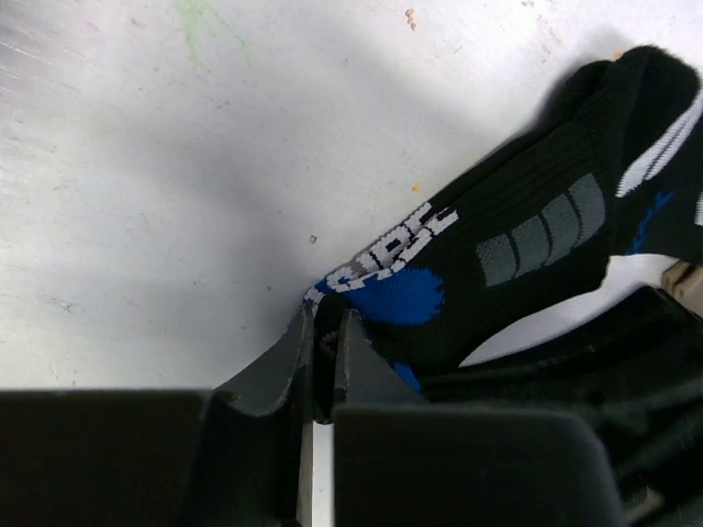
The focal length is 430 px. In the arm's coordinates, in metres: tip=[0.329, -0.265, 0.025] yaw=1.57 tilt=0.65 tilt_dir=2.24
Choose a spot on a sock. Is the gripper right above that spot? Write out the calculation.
Sock: pixel (521, 235)
Spot straight below the gripper: (320, 303)
Gap right in the picture ≈ 0.082 m
Gap up in the picture ≈ 0.016 m
Picture right, in the arm's axes = (cos(yaw), sin(yaw)) = (cos(1.57), sin(1.57)) = (0.001, 1.000)
Picture up, in the arm's axes = (-sin(yaw), cos(yaw)) = (-1.000, 0.001)
Move = gap right × picture right + gap up × picture up = 0.082 × (0.001, 1.000) + 0.016 × (-1.000, 0.001) = (-0.016, 0.082) m
Goal = tip + move = (0.329, -0.265) + (-0.016, 0.082) = (0.313, -0.183) m
Length of the move = √((-0.016)² + 0.082²) = 0.084 m
Lined up (within 0.02 m)? 0.084 ≥ 0.02, so no
